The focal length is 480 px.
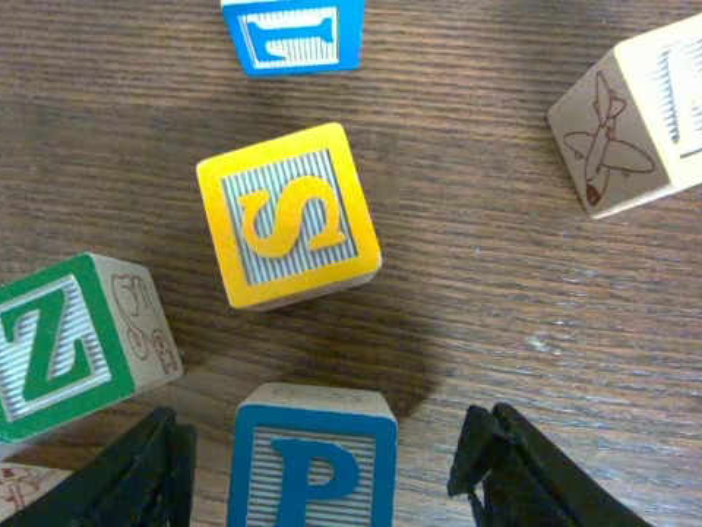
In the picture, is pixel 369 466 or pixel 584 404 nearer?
pixel 369 466

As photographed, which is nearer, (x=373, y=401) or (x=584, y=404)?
(x=373, y=401)

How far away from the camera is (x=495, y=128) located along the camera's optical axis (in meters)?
0.14

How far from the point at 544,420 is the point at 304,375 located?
63mm

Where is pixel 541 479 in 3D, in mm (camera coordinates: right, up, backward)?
(26, -29, -67)

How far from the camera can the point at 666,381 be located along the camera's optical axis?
0.436 ft

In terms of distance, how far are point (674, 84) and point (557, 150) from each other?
36 mm

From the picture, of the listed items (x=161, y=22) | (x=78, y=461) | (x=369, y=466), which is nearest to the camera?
(x=369, y=466)

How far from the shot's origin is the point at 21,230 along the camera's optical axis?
0.13 metres

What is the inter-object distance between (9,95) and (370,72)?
4.39 inches

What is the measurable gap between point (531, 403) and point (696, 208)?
7.0 cm

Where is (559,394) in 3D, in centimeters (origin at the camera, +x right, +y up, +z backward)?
(5.4, -3.4, -13.0)

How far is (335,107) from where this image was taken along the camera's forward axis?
13.8 centimetres

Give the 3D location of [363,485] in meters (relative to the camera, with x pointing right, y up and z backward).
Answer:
(0.002, -0.041, -0.089)

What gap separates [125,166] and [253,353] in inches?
2.65

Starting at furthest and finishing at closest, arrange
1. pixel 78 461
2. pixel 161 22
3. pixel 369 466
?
pixel 161 22 → pixel 78 461 → pixel 369 466

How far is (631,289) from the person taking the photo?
136 millimetres

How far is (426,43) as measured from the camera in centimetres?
14.3

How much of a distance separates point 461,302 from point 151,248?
0.286 feet

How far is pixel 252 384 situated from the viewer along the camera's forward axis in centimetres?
12.4

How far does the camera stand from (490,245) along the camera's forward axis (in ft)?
0.45

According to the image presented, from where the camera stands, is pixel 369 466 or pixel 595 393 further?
pixel 595 393

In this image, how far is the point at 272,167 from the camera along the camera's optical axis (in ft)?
0.32
